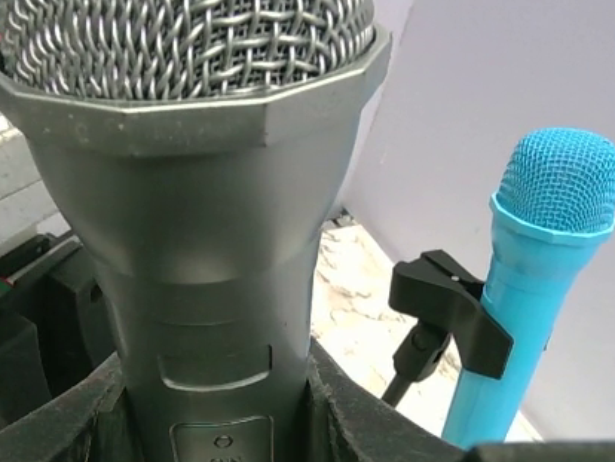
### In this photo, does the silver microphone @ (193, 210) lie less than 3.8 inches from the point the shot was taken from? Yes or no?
yes

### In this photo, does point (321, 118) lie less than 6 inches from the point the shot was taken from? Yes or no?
yes

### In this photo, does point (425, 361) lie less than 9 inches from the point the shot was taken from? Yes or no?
no

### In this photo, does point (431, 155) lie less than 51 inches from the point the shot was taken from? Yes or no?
yes

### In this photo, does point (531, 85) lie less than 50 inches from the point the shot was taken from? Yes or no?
yes

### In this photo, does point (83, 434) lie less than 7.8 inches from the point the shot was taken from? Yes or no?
yes

